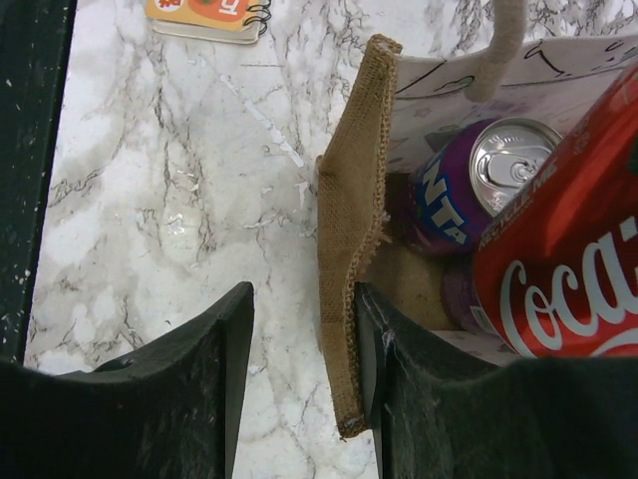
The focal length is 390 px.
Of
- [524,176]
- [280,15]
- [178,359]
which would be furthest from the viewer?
[280,15]

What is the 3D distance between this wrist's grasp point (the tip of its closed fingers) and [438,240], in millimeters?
110

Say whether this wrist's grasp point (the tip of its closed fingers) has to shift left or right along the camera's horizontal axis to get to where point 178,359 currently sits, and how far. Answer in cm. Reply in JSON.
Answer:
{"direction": "left", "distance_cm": 2.1}

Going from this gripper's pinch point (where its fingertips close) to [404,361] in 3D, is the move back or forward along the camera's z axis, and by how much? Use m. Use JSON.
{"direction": "back", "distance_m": 0.072}

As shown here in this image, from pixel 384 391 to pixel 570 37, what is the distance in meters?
0.151

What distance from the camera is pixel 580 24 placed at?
1.063 feet

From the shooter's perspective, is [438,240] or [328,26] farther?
[328,26]

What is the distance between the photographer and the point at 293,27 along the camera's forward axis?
0.299 m

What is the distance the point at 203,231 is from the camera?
0.277 m

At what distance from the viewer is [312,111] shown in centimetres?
29.3

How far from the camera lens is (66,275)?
265 mm

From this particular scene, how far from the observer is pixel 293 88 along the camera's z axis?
0.294 meters

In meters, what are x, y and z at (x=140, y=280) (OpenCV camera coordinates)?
(-0.125, 0.027, 0.269)

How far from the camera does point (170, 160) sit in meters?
0.280

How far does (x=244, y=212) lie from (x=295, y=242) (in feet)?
0.139

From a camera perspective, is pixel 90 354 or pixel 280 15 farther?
pixel 280 15

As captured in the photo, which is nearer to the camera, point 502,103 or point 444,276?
point 502,103

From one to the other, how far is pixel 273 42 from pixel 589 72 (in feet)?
0.699

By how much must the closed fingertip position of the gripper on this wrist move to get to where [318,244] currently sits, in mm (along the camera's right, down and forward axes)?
(5, -16, 130)

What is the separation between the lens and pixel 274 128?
0.949ft

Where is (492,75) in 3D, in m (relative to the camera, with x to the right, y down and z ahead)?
(0.067, -0.064, 0.151)

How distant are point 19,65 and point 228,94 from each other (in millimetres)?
148

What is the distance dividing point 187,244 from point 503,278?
21.5 centimetres

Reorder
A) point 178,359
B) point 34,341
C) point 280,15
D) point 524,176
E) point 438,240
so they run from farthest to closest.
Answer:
point 280,15 > point 34,341 > point 438,240 > point 524,176 > point 178,359

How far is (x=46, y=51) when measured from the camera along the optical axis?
279mm

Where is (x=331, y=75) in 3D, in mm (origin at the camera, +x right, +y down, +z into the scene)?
(8, -126, 298)

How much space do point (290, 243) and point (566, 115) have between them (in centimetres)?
18.4
